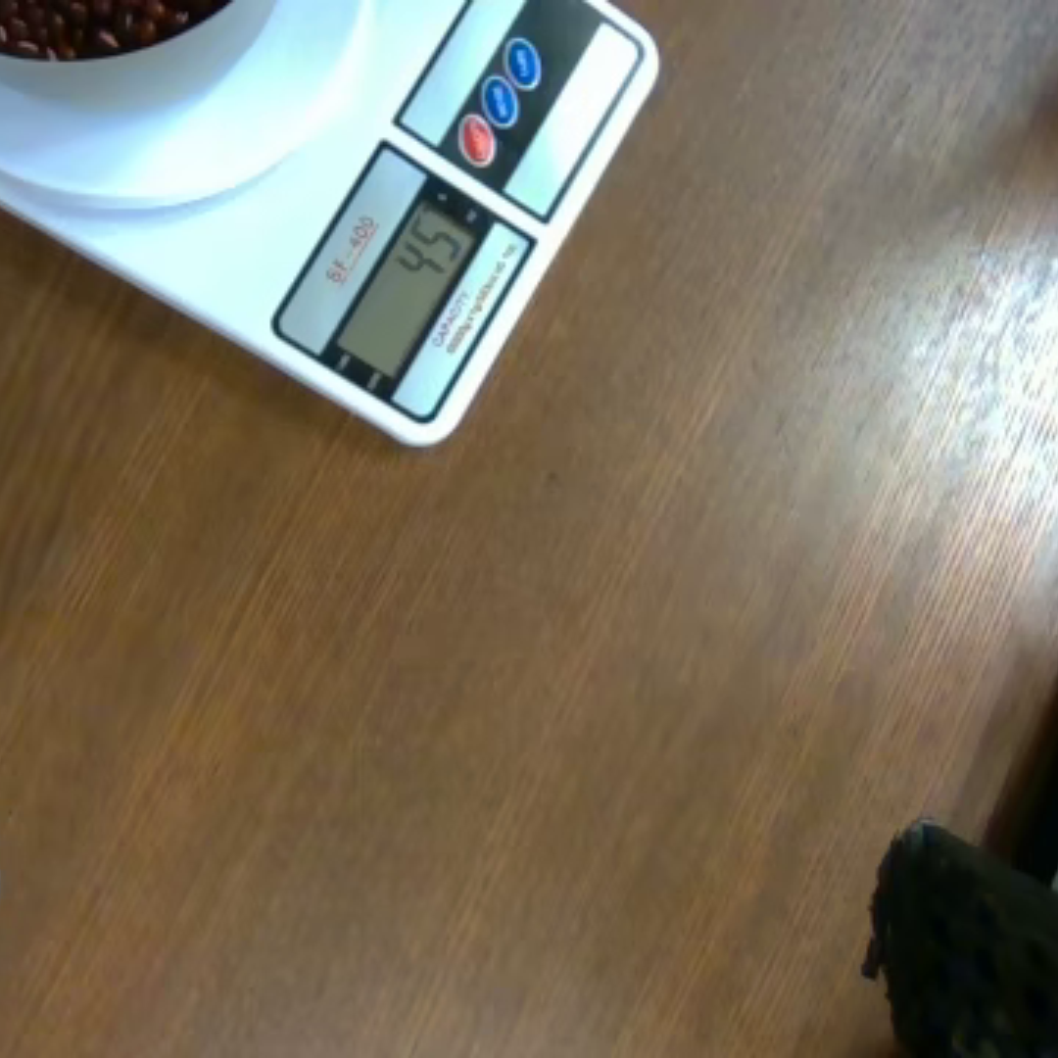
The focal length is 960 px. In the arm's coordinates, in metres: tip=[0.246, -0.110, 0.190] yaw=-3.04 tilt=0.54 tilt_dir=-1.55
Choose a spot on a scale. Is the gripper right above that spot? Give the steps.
Scale: pixel (333, 189)
Going straight down, the gripper lands at: (411, 693)
Error right in the picture ~ -0.026 m
Error up in the picture ~ 0.149 m
Picture right, in the arm's axes = (cos(yaw), sin(yaw)) = (cos(-3.04), sin(-3.04)) = (-0.995, -0.101)
Picture up, in the arm's axes = (-sin(yaw), cos(yaw)) = (0.101, -0.995)
Move = error right * picture right + error up * picture up = -0.026 * (-0.995, -0.101) + 0.149 * (0.101, -0.995) = (0.041, -0.146) m
New position = tip + move = (0.246, -0.110) + (0.041, -0.146) = (0.287, -0.256) m
Length of the move = sqrt(0.041**2 + (-0.146)**2) = 0.152 m
Lined up (within 0.02 m)? 0.152 >= 0.02, so no
